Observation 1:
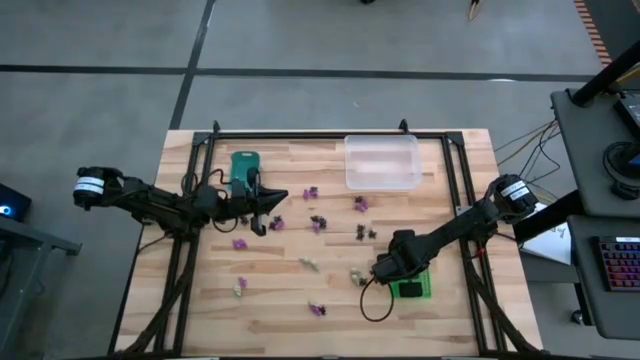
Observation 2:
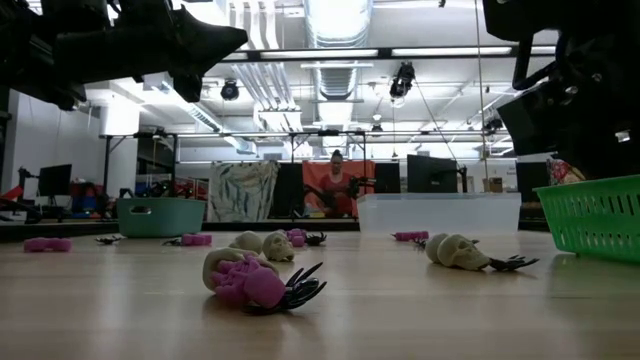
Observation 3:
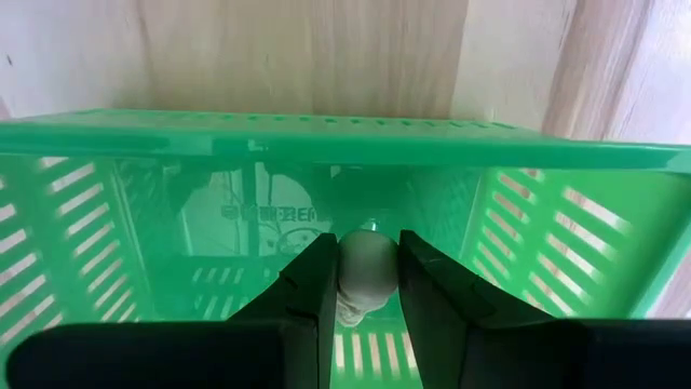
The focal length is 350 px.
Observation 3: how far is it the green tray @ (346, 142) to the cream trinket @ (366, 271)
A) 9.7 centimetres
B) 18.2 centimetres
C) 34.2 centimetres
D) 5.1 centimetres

D

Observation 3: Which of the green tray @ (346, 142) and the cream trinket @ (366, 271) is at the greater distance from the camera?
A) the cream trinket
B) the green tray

A

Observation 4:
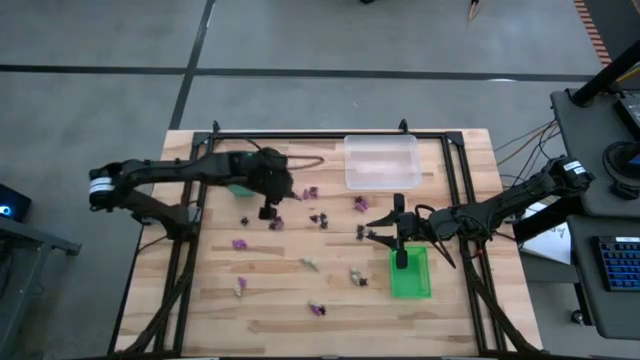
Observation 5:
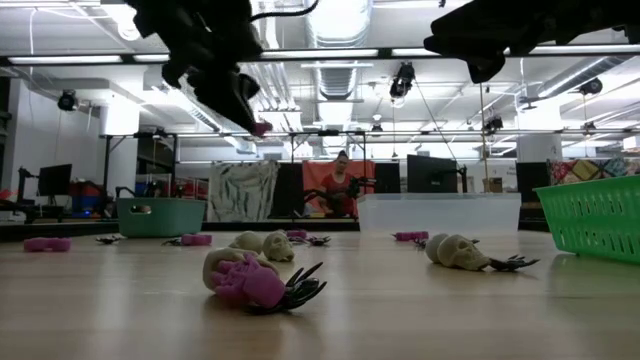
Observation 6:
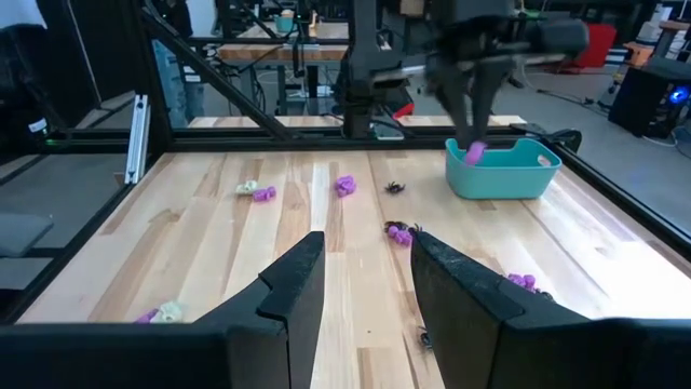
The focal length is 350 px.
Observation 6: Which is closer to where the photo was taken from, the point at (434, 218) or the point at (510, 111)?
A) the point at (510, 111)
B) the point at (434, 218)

B

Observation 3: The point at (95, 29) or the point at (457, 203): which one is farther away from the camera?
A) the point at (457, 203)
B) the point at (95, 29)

A

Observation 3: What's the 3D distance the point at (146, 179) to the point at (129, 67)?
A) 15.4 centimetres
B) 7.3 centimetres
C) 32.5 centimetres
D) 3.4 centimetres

D

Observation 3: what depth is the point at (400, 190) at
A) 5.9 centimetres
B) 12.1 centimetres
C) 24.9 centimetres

B

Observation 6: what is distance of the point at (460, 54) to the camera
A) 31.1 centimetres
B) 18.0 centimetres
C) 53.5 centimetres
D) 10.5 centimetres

A

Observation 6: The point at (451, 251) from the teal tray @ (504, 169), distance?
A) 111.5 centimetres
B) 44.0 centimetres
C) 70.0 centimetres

B

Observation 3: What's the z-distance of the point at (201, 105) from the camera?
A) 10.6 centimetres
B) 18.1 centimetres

A

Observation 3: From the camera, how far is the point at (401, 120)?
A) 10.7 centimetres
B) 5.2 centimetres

A

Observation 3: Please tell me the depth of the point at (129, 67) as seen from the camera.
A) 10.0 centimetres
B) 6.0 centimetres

A

